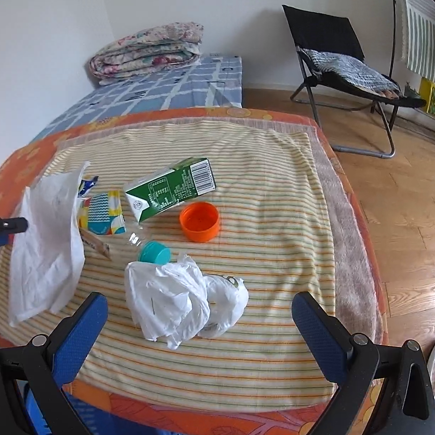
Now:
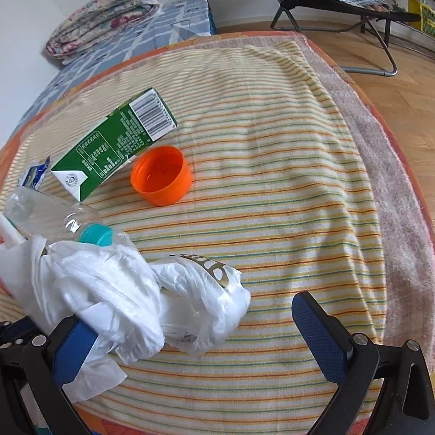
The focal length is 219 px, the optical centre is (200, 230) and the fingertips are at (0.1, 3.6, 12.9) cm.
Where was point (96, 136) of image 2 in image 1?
[163, 180]
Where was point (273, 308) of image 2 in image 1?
[260, 315]
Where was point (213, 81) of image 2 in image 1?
[241, 158]
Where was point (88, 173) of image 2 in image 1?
[150, 203]
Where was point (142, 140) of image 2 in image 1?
[191, 192]
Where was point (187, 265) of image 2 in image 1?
[214, 277]
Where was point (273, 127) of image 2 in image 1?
[277, 204]
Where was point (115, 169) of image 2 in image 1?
[168, 207]
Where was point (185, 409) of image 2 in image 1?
[191, 383]
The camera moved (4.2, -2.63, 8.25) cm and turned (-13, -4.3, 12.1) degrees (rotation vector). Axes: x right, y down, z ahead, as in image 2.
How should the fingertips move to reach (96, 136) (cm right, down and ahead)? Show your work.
In image 1: (163, 180)
Lens distortion: too large to triangulate
Depth by eye ≈ 14.4 cm
Right of the camera ≈ -8.0 cm
Down from the camera ≈ -7.2 cm
From the fingertips = (right, down, depth) − fingertips = (-8.0, -7.2, 14.4) − (0.1, 3.6, 12.9) = (-8.1, -10.8, 1.5) cm
Between the fingers? no
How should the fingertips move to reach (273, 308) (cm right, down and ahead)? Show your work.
In image 1: (260, 315)
Lens distortion: noticeable, but triangulation still works here
Corrected for the turn = (260, 315) rotated by (13, 4.3, -12.1) degrees = (285, 248)
Shift in y = 248 − 308 = -60 px
Pixels from centre = 248 − 230 = 18 px
Depth = (focal length × move down − pixels from centre × move ahead) / shift = (219 × (-2.63) − 18 × 8.25) / (-60) = (-575.97 − 148.5) / (-60) = -724.47 / (-60) = 12.1 cm
Right of the camera ≈ 4.4 cm
Down from the camera ≈ 4.7 cm
From the fingertips = (right, down, depth) − fingertips = (4.4, 4.7, 12.1) − (0.1, 3.6, 12.9) = (4.3, 1.1, -0.8) cm
Between the fingers? maybe
